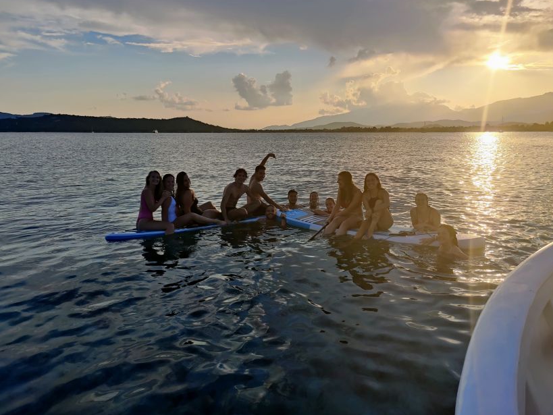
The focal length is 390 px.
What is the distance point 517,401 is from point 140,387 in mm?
4033

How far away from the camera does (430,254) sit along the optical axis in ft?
31.8

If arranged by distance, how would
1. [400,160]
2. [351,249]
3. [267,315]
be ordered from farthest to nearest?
1. [400,160]
2. [351,249]
3. [267,315]

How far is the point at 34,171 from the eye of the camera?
1233 inches

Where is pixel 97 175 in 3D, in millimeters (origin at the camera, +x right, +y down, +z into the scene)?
(-13788, -2493, 29804)

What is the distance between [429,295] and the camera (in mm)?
7250

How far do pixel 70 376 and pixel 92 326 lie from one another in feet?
4.56

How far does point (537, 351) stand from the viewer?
11.3 feet

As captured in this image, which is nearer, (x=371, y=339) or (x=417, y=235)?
(x=371, y=339)

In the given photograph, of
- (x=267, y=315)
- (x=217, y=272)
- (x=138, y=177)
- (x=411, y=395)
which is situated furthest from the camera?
(x=138, y=177)

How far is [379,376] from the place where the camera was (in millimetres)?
4835

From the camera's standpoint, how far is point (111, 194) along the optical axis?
20.6m

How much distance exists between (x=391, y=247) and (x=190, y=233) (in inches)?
242

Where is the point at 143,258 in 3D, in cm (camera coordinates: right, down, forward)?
(-340, 131, 989)

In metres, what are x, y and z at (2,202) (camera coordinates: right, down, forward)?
(-12.60, -0.25, 17.79)

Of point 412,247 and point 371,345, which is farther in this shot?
point 412,247

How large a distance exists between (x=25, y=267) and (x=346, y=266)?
7.56 meters

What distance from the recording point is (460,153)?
201 feet

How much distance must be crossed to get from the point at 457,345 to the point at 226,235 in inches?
311

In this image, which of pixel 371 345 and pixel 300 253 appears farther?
pixel 300 253

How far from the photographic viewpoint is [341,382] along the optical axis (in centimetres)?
475

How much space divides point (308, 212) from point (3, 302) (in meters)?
9.30

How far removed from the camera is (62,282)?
26.9ft
